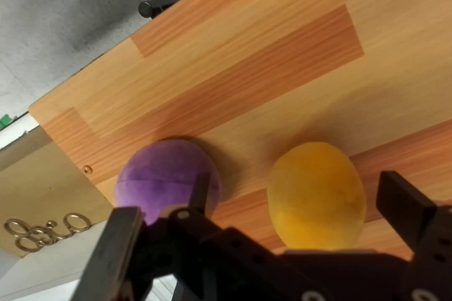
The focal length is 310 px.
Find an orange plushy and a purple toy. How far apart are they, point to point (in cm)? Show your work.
Orange plushy: pixel (314, 200), depth ~ 16.8 cm
Purple toy: pixel (160, 175), depth ~ 18.1 cm
Offset across the image ~ 8.9 cm
Depth offset = 18.1 - 16.8 = 1.3 cm
Total distance = sqrt(offset across the image**2 + depth offset**2) = sqrt(8.9**2 + 1.3**2) = 9.0 cm
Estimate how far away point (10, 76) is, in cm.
86.8
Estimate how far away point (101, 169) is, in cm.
24.4
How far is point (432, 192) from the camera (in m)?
0.211
